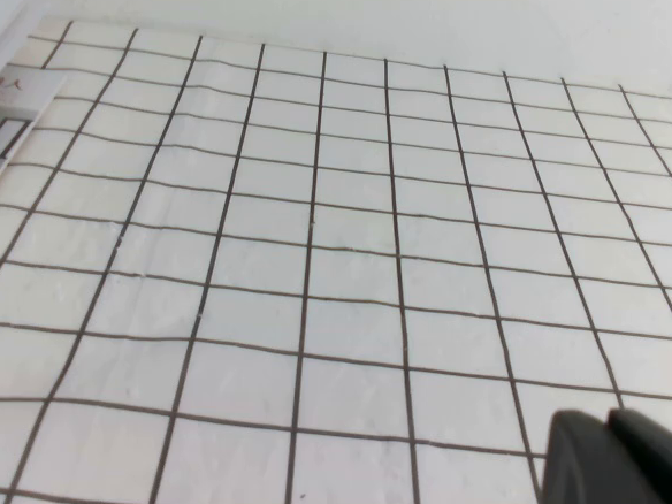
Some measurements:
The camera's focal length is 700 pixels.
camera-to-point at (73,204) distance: 36 centimeters
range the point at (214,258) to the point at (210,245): 1 centimeter
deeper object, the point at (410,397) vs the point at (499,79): the point at (499,79)
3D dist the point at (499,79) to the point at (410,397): 33 centimeters
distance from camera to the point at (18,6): 46 centimeters
